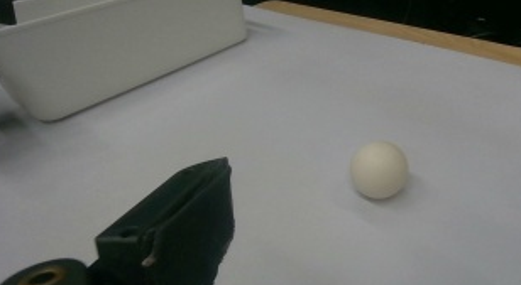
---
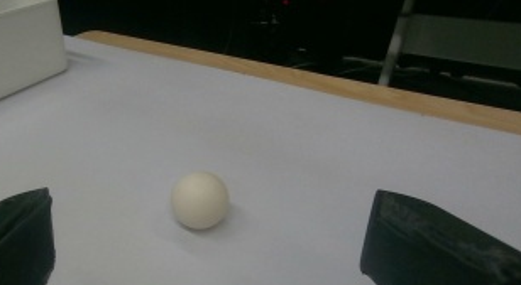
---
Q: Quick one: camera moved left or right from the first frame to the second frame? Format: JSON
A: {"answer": "right"}
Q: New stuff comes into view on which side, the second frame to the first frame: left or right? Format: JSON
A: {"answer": "left"}
